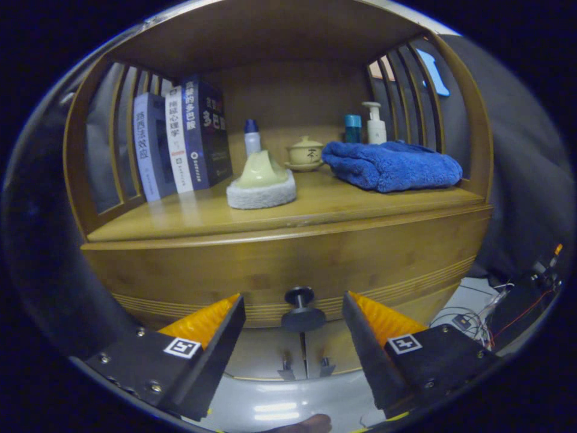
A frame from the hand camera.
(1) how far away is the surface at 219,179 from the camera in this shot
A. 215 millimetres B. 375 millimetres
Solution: B
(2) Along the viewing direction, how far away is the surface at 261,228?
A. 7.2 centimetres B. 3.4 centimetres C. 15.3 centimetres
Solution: C
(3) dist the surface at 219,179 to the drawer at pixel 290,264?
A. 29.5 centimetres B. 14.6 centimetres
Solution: A
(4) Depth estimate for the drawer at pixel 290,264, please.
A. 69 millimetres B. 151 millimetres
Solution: B
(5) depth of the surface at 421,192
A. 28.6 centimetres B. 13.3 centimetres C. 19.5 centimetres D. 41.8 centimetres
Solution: C
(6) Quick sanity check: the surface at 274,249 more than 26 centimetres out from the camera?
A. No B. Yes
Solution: A
